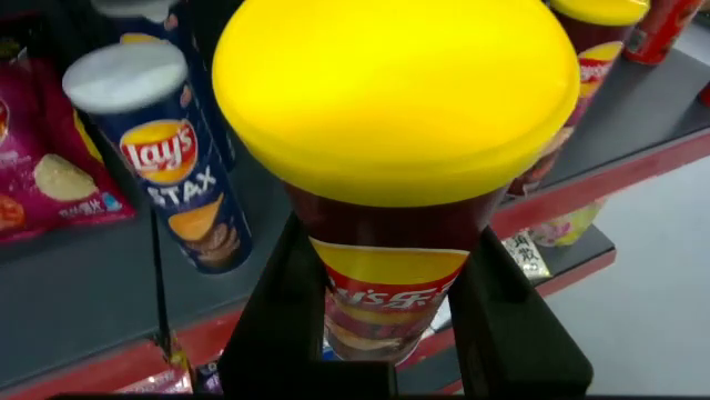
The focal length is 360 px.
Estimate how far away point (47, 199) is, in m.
0.364
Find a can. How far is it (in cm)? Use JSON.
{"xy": [127, 83], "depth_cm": 20.4}
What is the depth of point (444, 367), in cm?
107.5
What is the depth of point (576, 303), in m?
1.307
